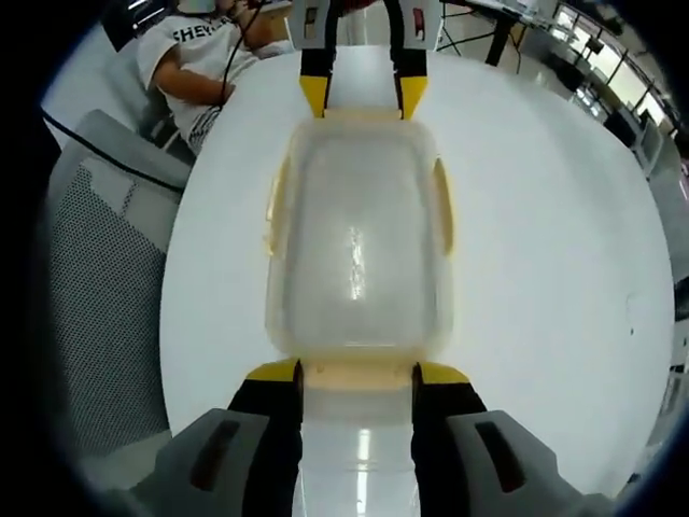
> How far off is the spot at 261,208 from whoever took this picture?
0.18 m.
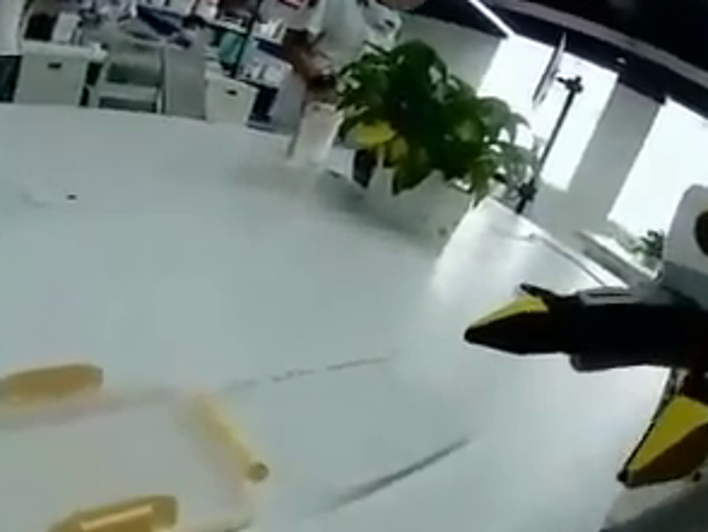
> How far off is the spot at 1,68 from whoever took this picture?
1.89 m.
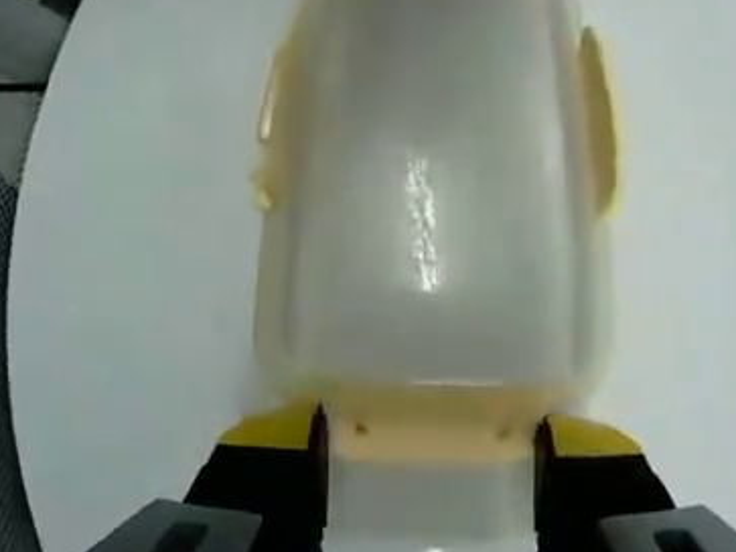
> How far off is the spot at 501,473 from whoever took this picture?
0.12 m.
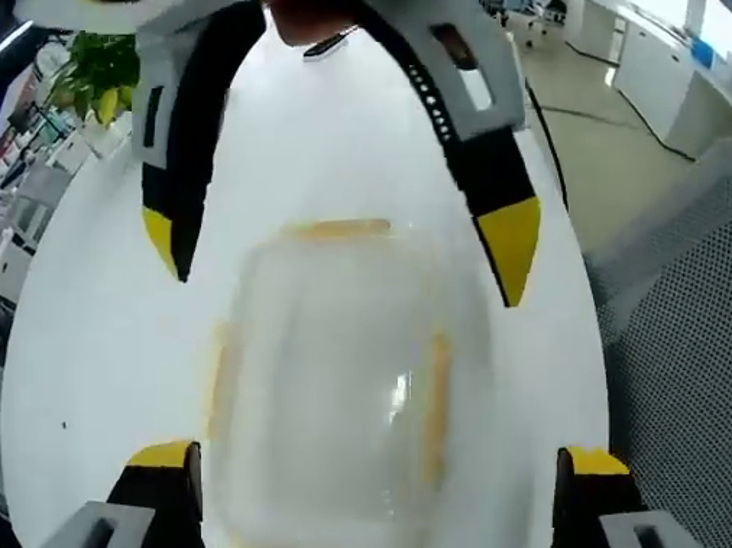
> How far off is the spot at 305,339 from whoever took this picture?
0.22 m.
